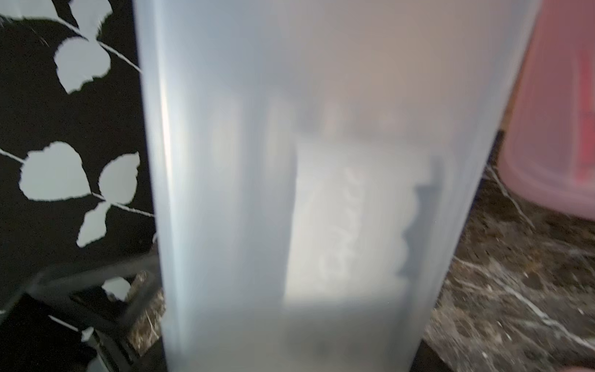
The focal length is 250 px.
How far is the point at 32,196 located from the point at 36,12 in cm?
26.2

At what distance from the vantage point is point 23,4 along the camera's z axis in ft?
1.094

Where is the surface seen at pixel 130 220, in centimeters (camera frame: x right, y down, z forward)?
(-36.0, 7.0, 50.9)

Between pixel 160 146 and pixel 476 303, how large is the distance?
349 mm

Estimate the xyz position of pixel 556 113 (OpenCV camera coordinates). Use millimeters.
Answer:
(116, -30, 117)

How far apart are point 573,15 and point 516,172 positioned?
0.082 meters

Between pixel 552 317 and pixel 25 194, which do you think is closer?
pixel 552 317

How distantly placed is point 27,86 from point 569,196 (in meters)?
0.593

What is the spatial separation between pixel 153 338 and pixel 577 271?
1.257 ft

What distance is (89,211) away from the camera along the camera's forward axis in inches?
17.82

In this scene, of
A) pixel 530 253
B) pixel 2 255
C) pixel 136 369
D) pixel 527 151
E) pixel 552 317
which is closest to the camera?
pixel 136 369

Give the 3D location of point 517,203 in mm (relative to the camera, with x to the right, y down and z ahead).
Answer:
(259, 19, 303)

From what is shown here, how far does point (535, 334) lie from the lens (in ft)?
0.841

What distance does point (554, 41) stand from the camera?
12.9 cm

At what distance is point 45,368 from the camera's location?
132 mm

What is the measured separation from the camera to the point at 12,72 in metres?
0.340

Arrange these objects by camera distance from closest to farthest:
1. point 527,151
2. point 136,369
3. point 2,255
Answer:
point 136,369, point 527,151, point 2,255

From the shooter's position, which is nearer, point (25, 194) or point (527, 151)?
point (527, 151)

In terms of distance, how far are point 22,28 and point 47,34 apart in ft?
0.084

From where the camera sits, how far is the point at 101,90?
16.66 inches

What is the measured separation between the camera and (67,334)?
144 millimetres

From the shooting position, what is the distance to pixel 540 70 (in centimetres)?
12.7

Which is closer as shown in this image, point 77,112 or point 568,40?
point 568,40
